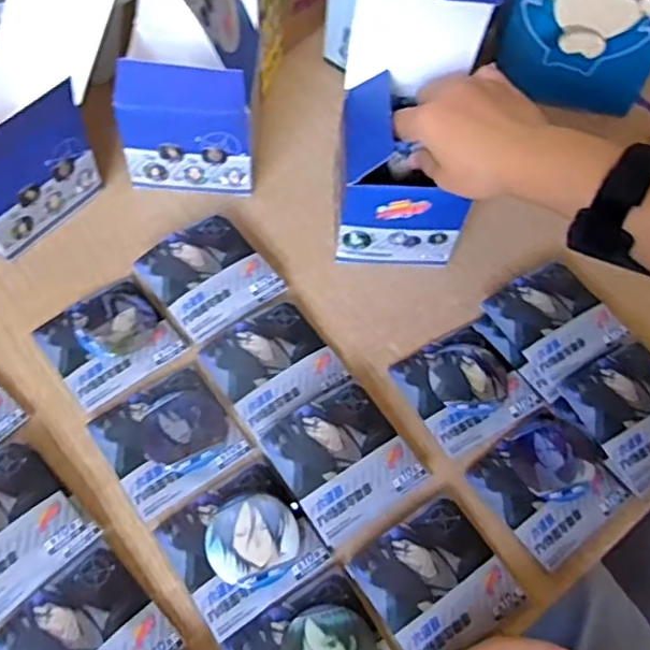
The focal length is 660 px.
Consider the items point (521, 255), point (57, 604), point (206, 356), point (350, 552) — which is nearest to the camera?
point (57, 604)

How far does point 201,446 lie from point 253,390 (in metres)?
0.053

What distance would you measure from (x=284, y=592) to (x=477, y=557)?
12.3 cm

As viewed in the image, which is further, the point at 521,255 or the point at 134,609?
the point at 521,255

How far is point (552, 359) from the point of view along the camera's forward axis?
1.589ft

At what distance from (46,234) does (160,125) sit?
0.423 ft

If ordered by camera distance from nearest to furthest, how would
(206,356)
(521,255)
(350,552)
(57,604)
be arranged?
(57,604) < (350,552) < (206,356) < (521,255)

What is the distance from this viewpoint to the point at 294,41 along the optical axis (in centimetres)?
65.2

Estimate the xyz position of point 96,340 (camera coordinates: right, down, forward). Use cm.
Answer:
(-16.1, 1.1, 45.9)

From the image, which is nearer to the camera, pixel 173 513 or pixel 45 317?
pixel 173 513

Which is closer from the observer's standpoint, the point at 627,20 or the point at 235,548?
the point at 235,548

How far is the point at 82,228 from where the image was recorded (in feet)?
1.744

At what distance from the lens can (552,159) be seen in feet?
1.327

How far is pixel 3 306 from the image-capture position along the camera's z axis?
0.486 metres

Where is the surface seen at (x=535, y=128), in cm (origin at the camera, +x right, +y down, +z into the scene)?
(12.8, -11.9, 41.0)

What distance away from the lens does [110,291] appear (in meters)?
0.497

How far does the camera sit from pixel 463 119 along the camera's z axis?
42.4cm

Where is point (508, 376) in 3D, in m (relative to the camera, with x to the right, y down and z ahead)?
(0.135, 0.038, 0.490)

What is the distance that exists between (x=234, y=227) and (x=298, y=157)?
0.100m

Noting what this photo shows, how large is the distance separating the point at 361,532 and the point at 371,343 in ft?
0.468

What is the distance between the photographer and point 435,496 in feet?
1.448

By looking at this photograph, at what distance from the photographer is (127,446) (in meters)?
0.429

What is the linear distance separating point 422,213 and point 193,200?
0.633 ft
